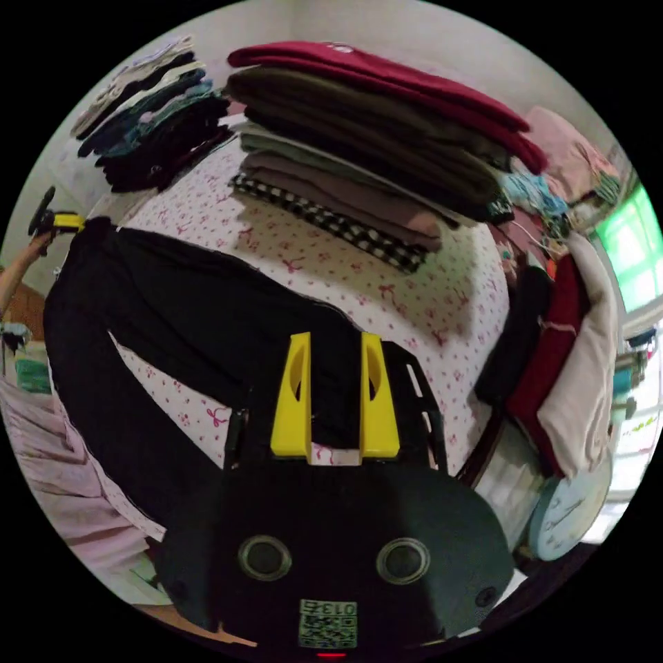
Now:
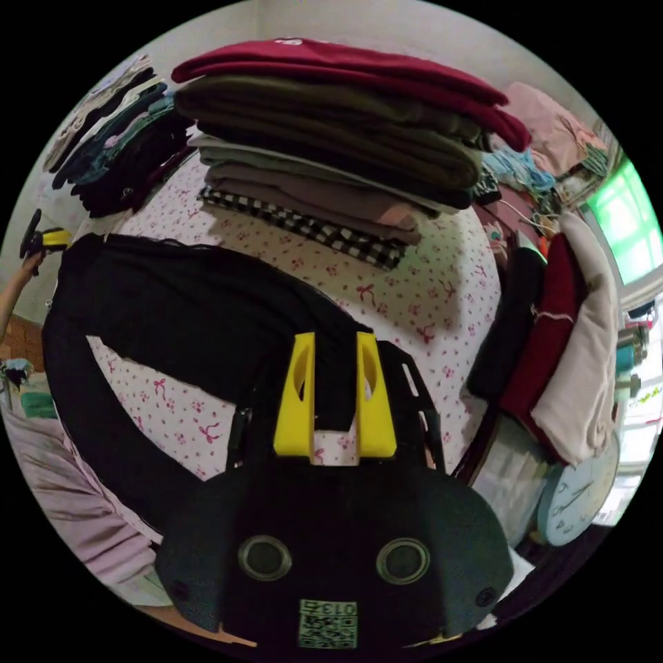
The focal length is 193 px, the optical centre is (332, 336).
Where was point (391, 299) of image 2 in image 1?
[410, 300]
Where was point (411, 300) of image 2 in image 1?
[428, 303]
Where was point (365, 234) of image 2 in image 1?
[391, 237]
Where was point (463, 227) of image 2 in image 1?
[477, 243]
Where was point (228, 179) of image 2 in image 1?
[263, 169]
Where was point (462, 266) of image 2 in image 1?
[475, 278]
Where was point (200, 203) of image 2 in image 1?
[230, 190]
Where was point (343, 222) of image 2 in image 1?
[372, 223]
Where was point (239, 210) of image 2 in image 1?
[269, 201]
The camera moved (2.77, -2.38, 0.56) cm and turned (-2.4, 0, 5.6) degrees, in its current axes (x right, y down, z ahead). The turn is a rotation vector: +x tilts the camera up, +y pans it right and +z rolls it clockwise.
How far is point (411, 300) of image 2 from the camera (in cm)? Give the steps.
Match in image 1: (428, 303)
Lens distortion: too large to triangulate
Depth ≈ 28.8 cm
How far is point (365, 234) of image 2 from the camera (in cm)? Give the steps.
Match in image 1: (391, 237)
Lens distortion: too large to triangulate
Depth ≈ 26.3 cm
